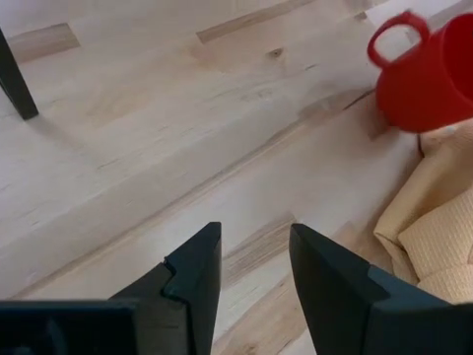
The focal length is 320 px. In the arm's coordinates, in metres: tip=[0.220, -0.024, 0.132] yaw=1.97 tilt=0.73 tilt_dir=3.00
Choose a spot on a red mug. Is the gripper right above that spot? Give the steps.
Red mug: at (443, 68)
Spot straight below the gripper: (160, 253)
Offset right in the image: about 0.197 m
Offset up in the image: about 0.144 m
Image right, in the arm's axes = (cos(yaw), sin(yaw)) = (cos(1.97), sin(1.97)) = (-0.389, 0.921)
Image up, in the arm's axes = (-sin(yaw), cos(yaw)) = (-0.921, -0.389)
Move = offset right * image right + offset up * image up = 0.197 * (-0.389, 0.921) + 0.144 * (-0.921, -0.389) = (-0.209, 0.125) m
New position = tip + move = (0.220, -0.024) + (-0.209, 0.125) = (0.011, 0.101) m
Distance to move = sqrt((-0.209)^2 + 0.125^2) = 0.244 m
Lined up (within 0.02 m)? 0.244 >= 0.02, so no
